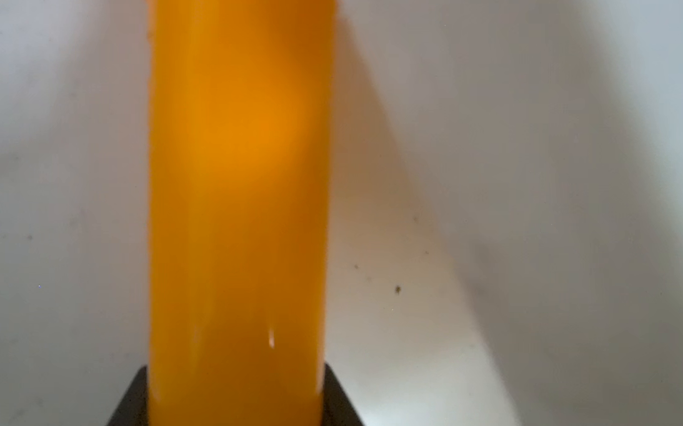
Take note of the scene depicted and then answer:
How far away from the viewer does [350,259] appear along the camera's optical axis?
116mm

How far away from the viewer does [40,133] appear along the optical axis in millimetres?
79

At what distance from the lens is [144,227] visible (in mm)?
93

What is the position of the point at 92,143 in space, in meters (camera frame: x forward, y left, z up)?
(0.084, 0.056, 0.014)

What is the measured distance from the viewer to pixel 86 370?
0.314ft

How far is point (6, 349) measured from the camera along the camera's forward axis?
0.285 ft

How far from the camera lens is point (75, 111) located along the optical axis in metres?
0.081

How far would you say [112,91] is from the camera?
83mm

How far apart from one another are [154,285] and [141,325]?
1.45 inches

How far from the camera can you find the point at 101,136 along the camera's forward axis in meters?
0.084

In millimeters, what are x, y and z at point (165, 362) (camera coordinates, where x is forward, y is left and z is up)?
(69, 29, -23)

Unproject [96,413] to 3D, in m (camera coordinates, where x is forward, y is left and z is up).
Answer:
(0.099, 0.060, -0.046)

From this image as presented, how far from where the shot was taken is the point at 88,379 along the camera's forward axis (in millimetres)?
96
